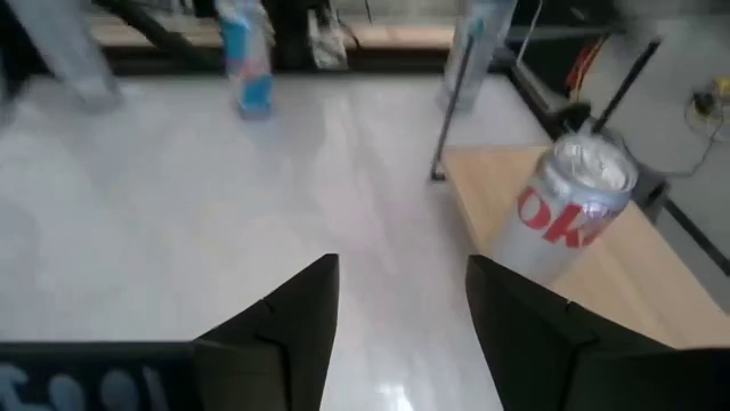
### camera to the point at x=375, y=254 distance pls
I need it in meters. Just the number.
0.385

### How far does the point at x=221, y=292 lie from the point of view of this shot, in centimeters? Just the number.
34.2

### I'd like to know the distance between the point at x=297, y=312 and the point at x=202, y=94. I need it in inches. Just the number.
21.3

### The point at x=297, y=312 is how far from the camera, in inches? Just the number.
2.7

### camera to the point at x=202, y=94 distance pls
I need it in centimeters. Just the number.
52.5

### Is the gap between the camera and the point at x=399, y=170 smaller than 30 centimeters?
No.

